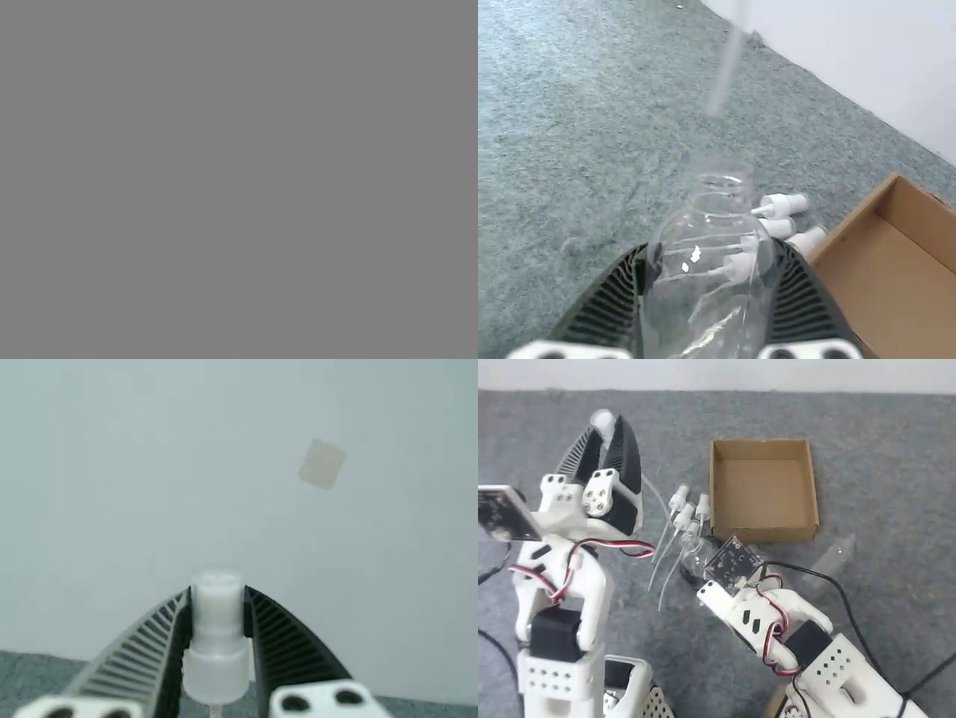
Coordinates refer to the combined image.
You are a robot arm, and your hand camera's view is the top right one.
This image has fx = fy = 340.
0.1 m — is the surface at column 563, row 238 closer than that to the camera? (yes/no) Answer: no
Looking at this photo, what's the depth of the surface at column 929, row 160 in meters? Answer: The distance from the camera to the surface at column 929, row 160 is 0.38 m.
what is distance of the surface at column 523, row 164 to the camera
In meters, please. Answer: The picture puts the surface at column 523, row 164 at a depth of 0.28 m.
